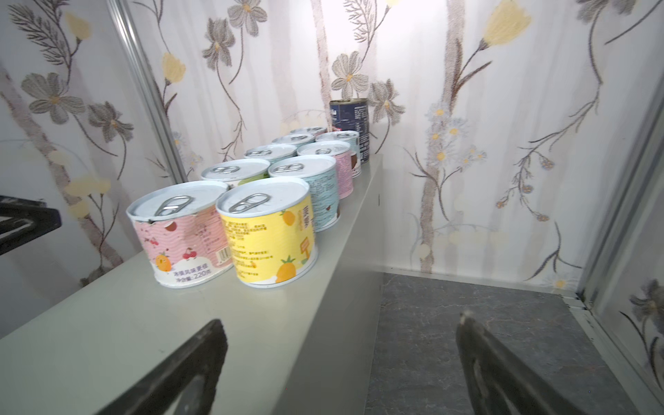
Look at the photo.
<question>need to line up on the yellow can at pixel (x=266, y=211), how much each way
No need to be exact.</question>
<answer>5 cm to the left, 1 cm up</answer>
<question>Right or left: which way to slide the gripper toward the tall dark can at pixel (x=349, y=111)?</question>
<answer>Right</answer>
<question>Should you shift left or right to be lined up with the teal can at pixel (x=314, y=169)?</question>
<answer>Left</answer>
